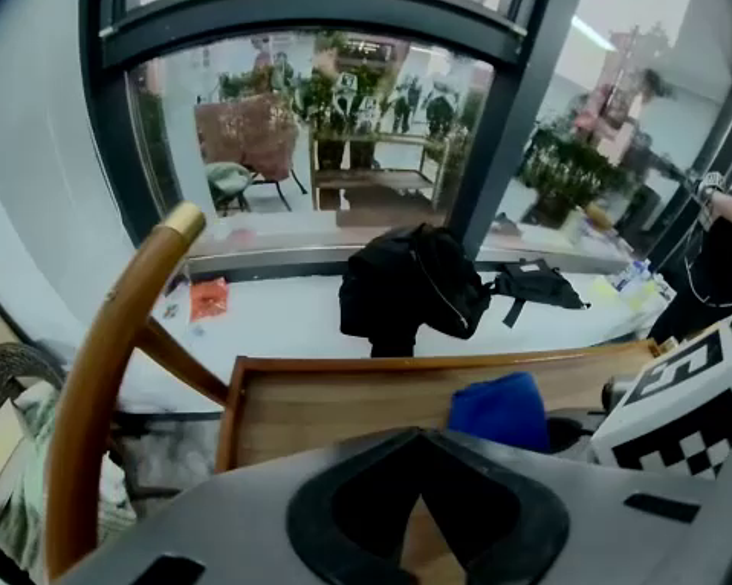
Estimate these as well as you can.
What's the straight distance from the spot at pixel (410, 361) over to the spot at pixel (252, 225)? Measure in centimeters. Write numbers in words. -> eighty-six centimetres
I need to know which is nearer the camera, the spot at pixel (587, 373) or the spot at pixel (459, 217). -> the spot at pixel (587, 373)
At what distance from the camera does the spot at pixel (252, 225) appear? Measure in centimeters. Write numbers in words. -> eighty-five centimetres
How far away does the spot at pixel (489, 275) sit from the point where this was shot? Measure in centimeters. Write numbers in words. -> seventy-three centimetres
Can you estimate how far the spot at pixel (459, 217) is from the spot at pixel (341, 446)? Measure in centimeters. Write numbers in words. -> sixty-six centimetres
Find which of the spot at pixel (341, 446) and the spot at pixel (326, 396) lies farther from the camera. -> the spot at pixel (326, 396)
